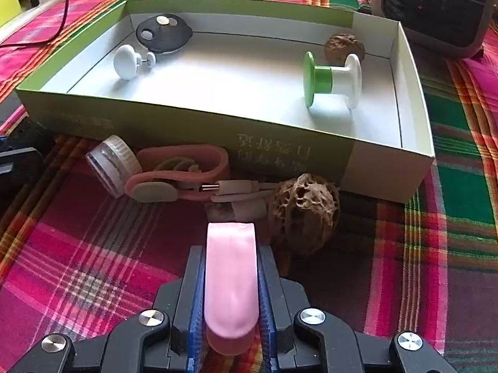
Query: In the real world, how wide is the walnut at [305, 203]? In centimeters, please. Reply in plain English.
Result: The real width of the walnut at [305, 203] is roughly 2.6 cm.
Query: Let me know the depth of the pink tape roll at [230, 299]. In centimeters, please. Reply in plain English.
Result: The pink tape roll at [230, 299] has a depth from the camera of 9.7 cm.
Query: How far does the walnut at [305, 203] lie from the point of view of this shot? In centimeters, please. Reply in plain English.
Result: The distance between the lens and the walnut at [305, 203] is 11.4 cm.
